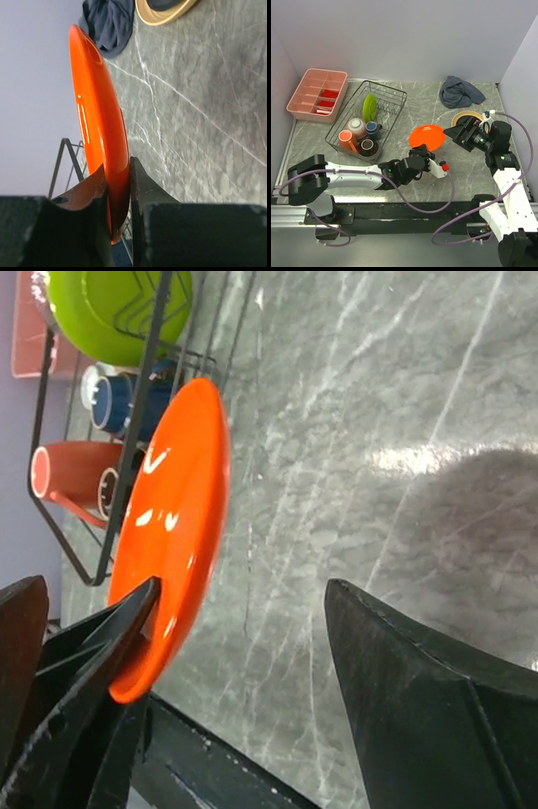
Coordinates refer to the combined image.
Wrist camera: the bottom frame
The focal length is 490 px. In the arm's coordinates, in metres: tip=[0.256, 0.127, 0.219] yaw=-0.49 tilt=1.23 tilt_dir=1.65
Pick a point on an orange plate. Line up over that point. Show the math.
Orange plate: pixel (179, 516)
Going straight down, the gripper lands at: (518, 568)
Error right in the picture ≈ -0.083 m
Error up in the picture ≈ 0.027 m
Picture right, in the arm's axes = (cos(yaw), sin(yaw)) = (cos(-0.49), sin(-0.49)) = (0.882, -0.471)
Picture up, in the arm's axes = (-sin(yaw), cos(yaw)) = (0.471, 0.882)
Move = error right × picture right + error up × picture up = -0.083 × (0.882, -0.471) + 0.027 × (0.471, 0.882) = (-0.060, 0.063) m
New position = tip + move = (0.256, 0.127) + (-0.060, 0.063) = (0.196, 0.190) m
Length of the move = √((-0.060)² + 0.063²) = 0.087 m
Lined up already (within 0.02 m)? 0.087 ≥ 0.02, so no
